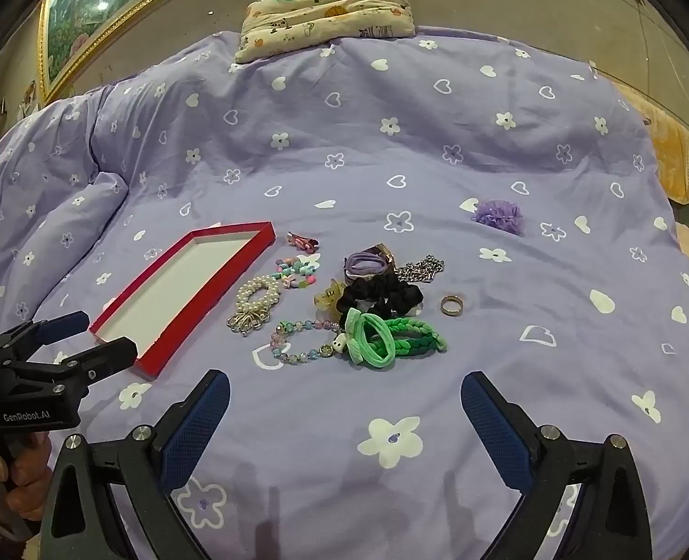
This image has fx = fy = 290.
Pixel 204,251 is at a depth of 47.2 centimeters.
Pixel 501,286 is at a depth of 27.3 centimeters.
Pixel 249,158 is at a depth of 59.3 centimeters.
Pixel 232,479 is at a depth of 14.8 centimeters.
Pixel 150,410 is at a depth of 19.2 centimeters.
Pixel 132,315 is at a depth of 35.4 centimeters.
